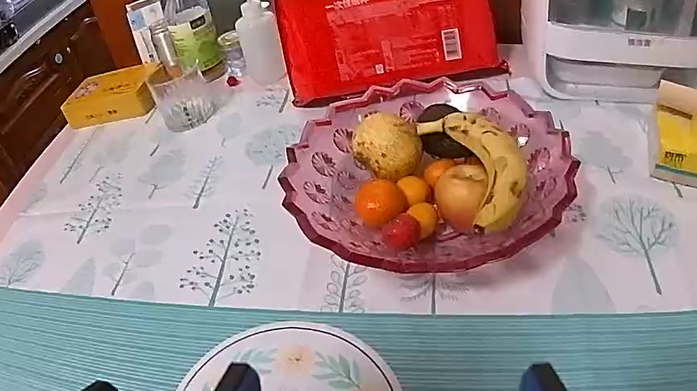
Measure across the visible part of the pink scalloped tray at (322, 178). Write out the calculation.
Real size ~ 27.2 cm
Edge pixels: (280, 182), (577, 170)
Size in the image = sqrt((577 - 280)**2 + (182 - 170)**2) = 297 px
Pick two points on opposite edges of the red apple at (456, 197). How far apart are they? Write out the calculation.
Real size ~ 5.7 cm
Edge pixels: (446, 223), (470, 165)
Size in the image = sqrt((470 - 446)**2 + (223 - 165)**2) = 63 px
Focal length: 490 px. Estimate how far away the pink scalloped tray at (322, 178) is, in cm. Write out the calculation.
Depth = focal length * real size / size in the image = 490 * 27.2 / 297 = 44.9 cm
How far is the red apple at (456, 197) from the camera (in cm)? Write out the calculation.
Depth = focal length * real size / size in the image = 490 * 5.7 / 63 = 44.3 cm
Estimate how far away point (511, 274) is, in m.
0.43
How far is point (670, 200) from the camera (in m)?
0.47
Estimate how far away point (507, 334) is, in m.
0.39
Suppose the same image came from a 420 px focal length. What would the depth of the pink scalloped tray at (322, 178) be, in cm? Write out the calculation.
Depth = focal length * real size / size in the image = 420 * 27.2 / 297 = 38.5 cm
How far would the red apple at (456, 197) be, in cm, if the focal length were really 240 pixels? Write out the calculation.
Depth = focal length * real size / size in the image = 240 * 5.7 / 63 = 21.7 cm
